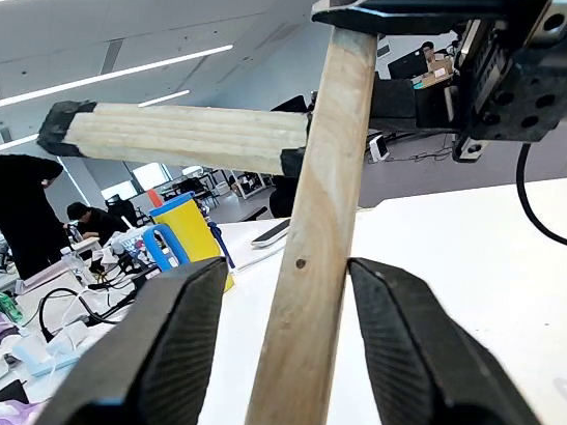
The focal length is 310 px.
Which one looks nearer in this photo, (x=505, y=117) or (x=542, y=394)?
(x=505, y=117)

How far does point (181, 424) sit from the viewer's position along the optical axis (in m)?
0.067

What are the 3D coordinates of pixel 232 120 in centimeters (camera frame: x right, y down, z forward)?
(-2.4, -4.2, 15.0)

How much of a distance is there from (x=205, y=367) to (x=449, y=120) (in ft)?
0.561

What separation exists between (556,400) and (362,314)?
23.3 cm

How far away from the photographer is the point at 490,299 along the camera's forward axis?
326 millimetres

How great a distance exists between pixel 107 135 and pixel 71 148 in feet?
0.075

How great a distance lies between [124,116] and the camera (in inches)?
6.46

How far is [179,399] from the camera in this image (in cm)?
6.6

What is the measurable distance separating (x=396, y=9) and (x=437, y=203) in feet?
1.742

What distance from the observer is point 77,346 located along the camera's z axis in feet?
1.980

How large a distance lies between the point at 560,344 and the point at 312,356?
281 millimetres

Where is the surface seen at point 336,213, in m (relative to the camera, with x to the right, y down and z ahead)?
(0.017, 0.000, 0.104)

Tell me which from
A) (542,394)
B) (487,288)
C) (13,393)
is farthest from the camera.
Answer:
(13,393)

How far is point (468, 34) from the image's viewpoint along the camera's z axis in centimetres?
16.7

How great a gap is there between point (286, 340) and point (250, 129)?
0.097 m

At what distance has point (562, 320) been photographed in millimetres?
266

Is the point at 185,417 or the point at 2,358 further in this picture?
the point at 2,358

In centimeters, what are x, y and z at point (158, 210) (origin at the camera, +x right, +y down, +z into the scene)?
(-23.0, -0.2, 57.8)

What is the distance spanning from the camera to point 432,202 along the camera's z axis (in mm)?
615

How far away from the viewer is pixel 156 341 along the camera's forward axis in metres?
0.058

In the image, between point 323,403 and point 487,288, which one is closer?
point 323,403

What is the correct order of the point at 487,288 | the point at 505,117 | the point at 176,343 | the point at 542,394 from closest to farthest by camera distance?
the point at 176,343, the point at 505,117, the point at 542,394, the point at 487,288
